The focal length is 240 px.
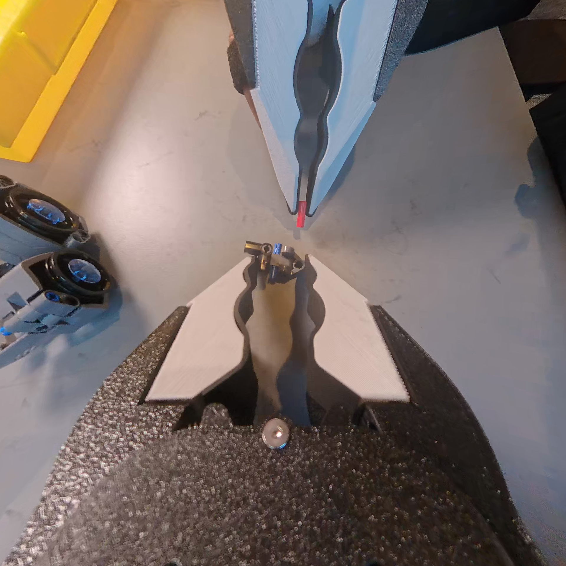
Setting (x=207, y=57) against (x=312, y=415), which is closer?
(x=312, y=415)

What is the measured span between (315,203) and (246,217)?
0.050 m

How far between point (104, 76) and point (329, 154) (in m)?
0.210

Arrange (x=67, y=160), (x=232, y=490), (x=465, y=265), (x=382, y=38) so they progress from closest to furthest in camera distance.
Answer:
(x=232, y=490)
(x=382, y=38)
(x=465, y=265)
(x=67, y=160)

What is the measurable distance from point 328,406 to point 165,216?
15.8 centimetres

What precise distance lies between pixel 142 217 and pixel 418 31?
0.849ft

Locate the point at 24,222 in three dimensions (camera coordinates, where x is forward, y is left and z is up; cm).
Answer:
(12.2, 13.3, 3.1)

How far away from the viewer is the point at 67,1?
6.25 inches

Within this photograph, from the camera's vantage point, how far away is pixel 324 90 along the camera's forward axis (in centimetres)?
19.1

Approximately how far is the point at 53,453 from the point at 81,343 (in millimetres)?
59

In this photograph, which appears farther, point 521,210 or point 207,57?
point 207,57

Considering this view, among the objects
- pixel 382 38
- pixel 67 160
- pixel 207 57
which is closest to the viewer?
pixel 382 38

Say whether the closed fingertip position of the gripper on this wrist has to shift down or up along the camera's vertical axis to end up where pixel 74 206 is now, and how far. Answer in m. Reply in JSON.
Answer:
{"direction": "up", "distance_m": 0.040}

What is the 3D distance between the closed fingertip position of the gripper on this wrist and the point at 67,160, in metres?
0.180

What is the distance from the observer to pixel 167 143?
0.180 meters

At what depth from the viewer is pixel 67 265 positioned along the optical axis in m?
0.124

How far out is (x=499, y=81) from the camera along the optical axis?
19.1 cm

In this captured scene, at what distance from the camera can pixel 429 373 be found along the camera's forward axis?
0.229 feet

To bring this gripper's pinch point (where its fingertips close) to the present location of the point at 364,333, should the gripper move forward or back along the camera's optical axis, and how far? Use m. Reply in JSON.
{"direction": "back", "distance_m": 0.070}

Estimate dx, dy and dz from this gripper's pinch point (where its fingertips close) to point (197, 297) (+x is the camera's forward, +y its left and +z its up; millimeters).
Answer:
(-53, 36, -21)

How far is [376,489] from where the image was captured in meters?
0.044

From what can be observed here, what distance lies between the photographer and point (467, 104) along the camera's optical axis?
186 mm

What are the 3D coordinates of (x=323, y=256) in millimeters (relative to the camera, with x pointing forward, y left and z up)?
(159, -27, 18)

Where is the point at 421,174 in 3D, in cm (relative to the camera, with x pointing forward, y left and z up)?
(17.2, -10.1, 7.8)

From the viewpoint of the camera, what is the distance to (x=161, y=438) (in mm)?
55

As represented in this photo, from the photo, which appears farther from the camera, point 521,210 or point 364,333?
point 521,210

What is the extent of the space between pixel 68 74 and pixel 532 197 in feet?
1.171
